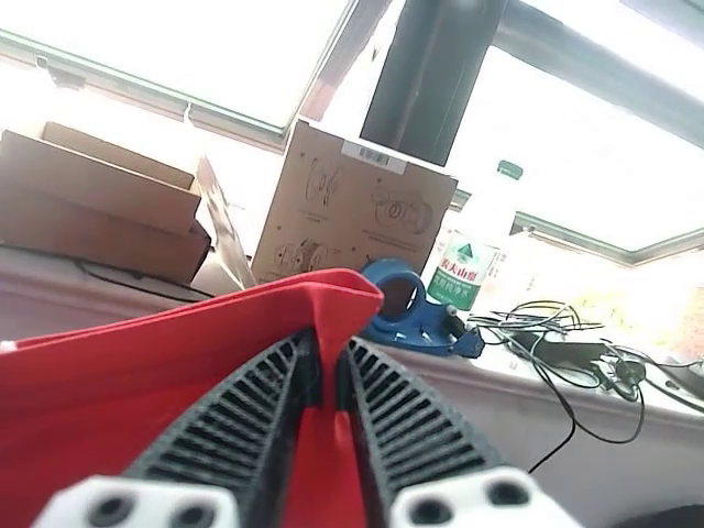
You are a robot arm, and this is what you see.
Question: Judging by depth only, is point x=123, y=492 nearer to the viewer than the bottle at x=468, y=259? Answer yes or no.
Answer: Yes.

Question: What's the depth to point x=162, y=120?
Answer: 0.873 m.

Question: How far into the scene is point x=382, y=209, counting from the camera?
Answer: 0.520 m.

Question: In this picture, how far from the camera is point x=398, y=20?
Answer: 0.609 m.

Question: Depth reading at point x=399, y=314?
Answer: 0.539 m.

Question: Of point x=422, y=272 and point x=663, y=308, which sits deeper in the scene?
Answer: Point x=663, y=308.

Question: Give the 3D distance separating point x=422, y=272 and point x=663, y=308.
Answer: 0.774 m.

